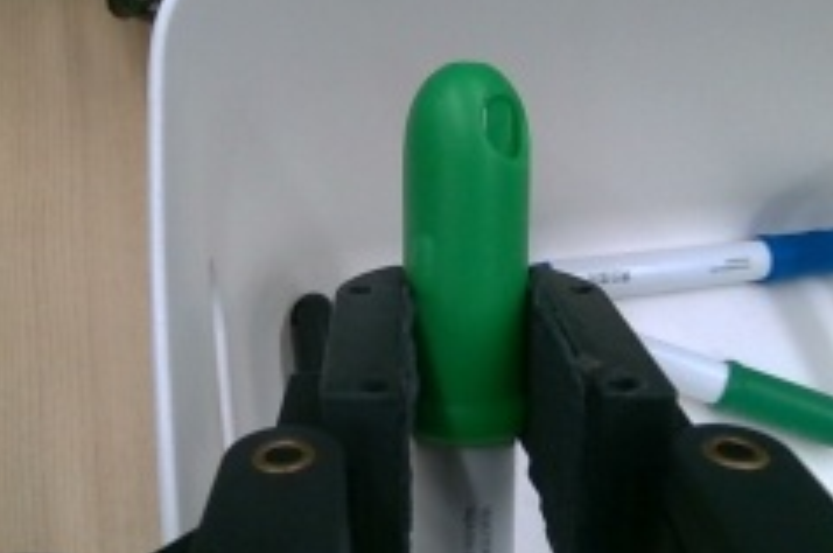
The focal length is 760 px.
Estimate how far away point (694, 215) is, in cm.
27.3
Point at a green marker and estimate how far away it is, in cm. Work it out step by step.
Location: (467, 155)
Edge pixels: (460, 443), (469, 65)
Span in the image = sqrt((469 - 460)^2 + (443 - 65)^2) = 378 px
Actual span ≈ 4.8 cm
Distance = focal length * actual span / span in the image = 760 * 4.8 / 378 = 9.7 cm
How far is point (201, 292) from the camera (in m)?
0.133
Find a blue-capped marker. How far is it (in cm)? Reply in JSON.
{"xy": [775, 257], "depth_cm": 26.6}
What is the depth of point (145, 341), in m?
0.252
